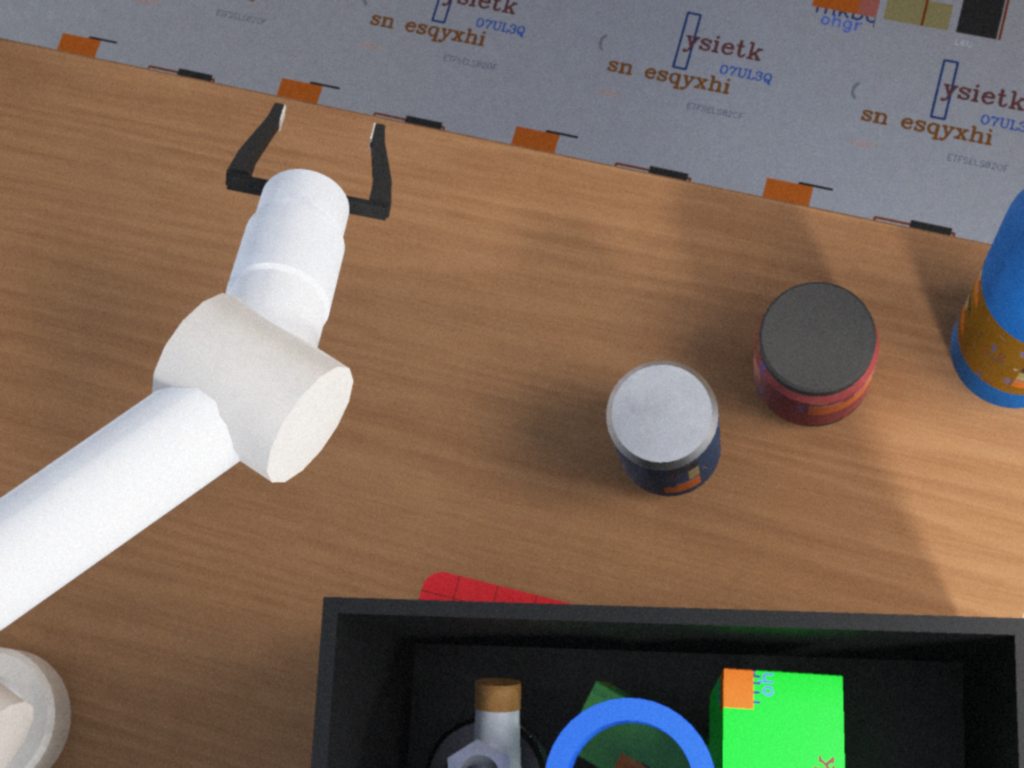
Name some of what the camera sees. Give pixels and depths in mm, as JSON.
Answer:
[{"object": "jar", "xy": [815, 354], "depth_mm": 1021}]

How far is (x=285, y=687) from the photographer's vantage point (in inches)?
44.00

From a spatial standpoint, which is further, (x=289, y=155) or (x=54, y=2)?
(x=54, y=2)

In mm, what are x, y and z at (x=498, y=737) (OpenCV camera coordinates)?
(-9, 227, 988)

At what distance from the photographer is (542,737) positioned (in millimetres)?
1078

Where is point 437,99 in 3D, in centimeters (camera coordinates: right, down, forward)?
(-10.6, -40.6, 219.6)

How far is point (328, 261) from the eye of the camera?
949mm

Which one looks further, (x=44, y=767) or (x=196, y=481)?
(x=44, y=767)

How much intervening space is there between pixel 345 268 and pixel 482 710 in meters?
0.376

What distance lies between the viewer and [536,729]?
1.080 m

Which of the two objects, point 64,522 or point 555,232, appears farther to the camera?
point 555,232

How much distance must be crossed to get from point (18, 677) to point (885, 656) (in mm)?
614

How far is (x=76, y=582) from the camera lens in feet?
3.809

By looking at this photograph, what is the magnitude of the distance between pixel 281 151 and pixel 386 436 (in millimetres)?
252

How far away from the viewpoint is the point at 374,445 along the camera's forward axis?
1.152 meters

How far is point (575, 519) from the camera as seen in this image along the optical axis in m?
1.116

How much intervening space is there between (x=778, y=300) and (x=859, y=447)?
0.455 feet

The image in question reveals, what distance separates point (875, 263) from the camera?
1.129 m
